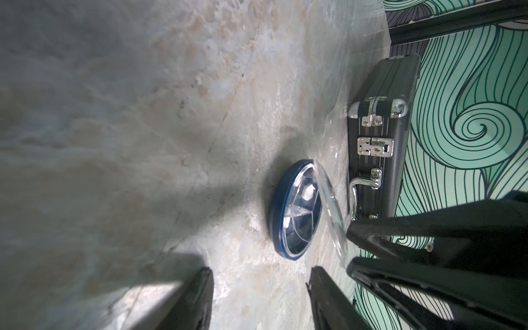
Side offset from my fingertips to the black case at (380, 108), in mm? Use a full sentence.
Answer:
Measured sideways from the fingers, the position of the black case is 147 millimeters to the right.
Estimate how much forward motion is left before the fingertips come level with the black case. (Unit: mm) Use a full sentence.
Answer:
The gripper's remaining advance to be level with the black case is 170 millimeters.
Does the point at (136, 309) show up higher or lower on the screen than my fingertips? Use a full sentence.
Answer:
The point at (136, 309) is lower in the picture.
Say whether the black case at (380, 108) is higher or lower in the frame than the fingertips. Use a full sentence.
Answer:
In the frame, the black case at (380, 108) appears higher than the fingertips.
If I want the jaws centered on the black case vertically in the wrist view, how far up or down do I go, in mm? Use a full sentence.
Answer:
Relative to where the jaws point in the wrist view, the black case is 46 millimeters up.
